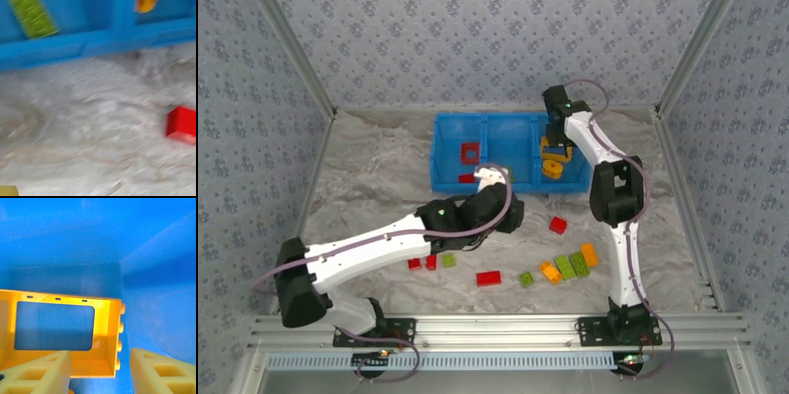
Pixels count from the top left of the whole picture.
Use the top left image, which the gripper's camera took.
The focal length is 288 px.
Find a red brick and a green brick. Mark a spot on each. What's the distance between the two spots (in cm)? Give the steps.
Red brick: at (186, 124), depth ≈ 31.4 cm
Green brick: at (32, 14), depth ≈ 33.3 cm
Gap across the image ≈ 21.4 cm
Depth gap = 33.3 - 31.4 = 1.9 cm
Straight-line distance = √(gap across the image² + depth gap²) = √(21.4² + 1.9²) = 21.5 cm
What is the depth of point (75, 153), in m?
0.311
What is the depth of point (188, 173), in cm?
32.7
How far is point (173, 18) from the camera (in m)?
0.401
